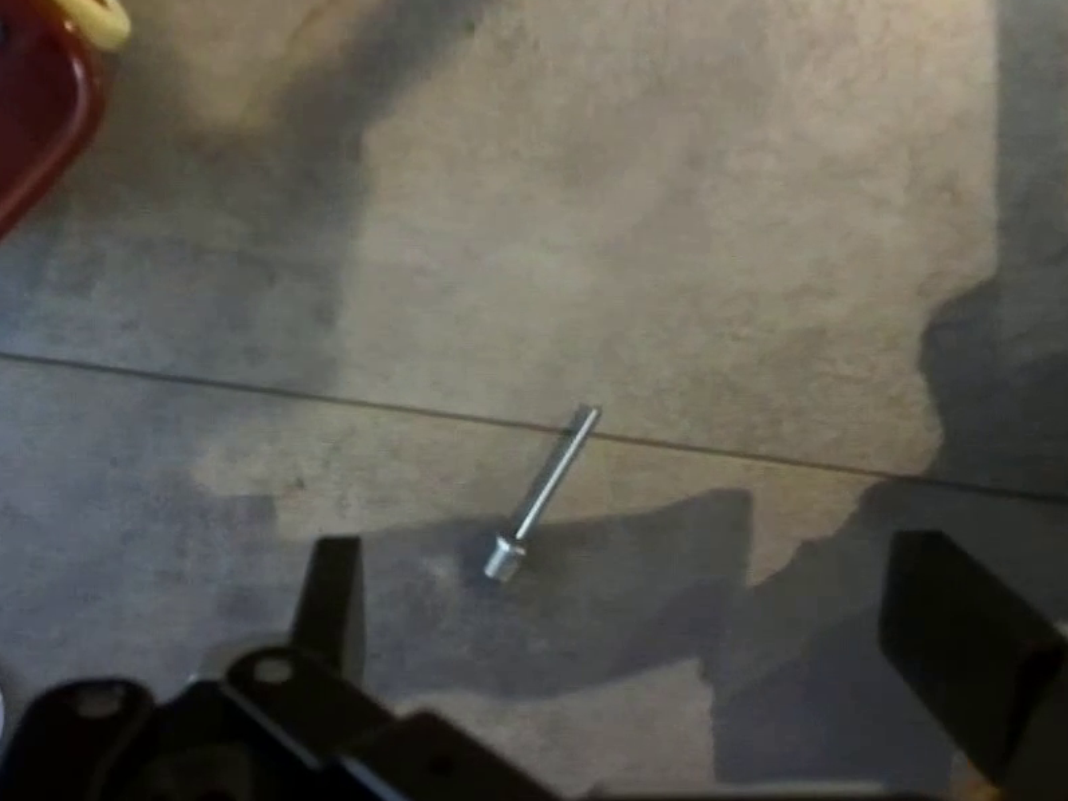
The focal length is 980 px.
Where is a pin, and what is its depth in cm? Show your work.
Pixel: (556, 474)
Edges: (491, 581), (587, 406)
Apparent span = √((587 − 491)² + (581 − 406)²) = 200 px
Actual span ≈ 3.9 cm
Depth = focal length × actual span / apparent span = 980 × 3.9 / 200 = 19.1 cm
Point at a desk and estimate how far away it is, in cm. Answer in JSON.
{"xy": [713, 311], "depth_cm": 17.8}
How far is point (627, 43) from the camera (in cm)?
16.0
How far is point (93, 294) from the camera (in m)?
0.174
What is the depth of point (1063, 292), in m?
0.178
